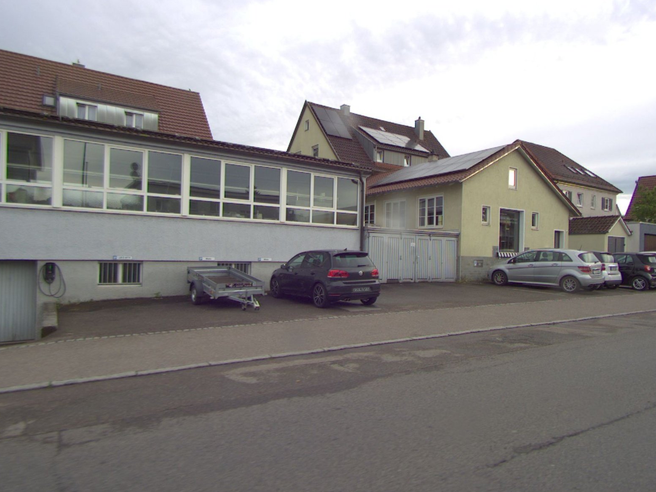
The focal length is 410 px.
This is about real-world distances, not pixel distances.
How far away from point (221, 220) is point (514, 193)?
49.7 ft

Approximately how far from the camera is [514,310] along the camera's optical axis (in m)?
11.1

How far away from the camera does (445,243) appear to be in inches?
737

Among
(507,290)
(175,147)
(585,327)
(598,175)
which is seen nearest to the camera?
(585,327)

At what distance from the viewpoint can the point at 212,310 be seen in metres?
9.77

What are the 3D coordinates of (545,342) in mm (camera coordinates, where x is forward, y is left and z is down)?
(7472, -3798, 1625)

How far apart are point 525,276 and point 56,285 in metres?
16.6

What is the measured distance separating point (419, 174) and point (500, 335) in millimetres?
14429

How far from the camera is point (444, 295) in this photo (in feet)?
43.6

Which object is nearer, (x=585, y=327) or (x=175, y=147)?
(x=585, y=327)

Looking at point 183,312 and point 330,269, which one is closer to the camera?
point 183,312

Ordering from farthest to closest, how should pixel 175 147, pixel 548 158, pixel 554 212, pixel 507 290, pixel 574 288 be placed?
pixel 548 158, pixel 554 212, pixel 574 288, pixel 507 290, pixel 175 147

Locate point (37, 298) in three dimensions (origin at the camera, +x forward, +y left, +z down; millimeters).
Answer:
(10555, 7655, 1338)

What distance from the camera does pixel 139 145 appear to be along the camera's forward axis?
11.9 meters

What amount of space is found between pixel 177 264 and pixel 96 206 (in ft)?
9.06

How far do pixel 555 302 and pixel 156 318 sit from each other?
439 inches

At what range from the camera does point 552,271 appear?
53.9ft

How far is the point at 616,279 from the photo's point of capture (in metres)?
18.3

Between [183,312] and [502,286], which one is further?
[502,286]

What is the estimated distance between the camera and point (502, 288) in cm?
1554

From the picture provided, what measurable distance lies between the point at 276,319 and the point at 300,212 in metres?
8.40

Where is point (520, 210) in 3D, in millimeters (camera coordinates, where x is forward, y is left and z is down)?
(21688, -9779, -1714)

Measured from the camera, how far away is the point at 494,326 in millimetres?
9096
